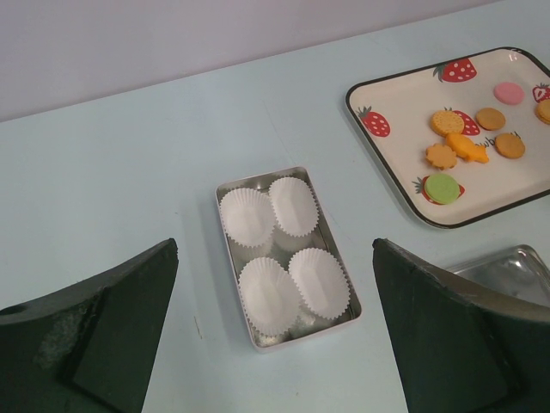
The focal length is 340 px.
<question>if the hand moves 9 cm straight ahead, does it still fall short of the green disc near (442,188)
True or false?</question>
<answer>True.</answer>
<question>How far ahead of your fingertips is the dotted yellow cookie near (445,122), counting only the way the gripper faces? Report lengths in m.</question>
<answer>Estimated 0.330 m.</answer>
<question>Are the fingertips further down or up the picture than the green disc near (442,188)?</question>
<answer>The fingertips are further down in the picture.</answer>
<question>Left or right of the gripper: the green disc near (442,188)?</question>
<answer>That's right.</answer>
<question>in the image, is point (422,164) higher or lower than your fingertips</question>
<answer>Point (422,164) is higher in the image.</answer>
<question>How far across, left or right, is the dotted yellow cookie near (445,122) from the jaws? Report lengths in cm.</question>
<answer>25.1 cm to the right.</answer>
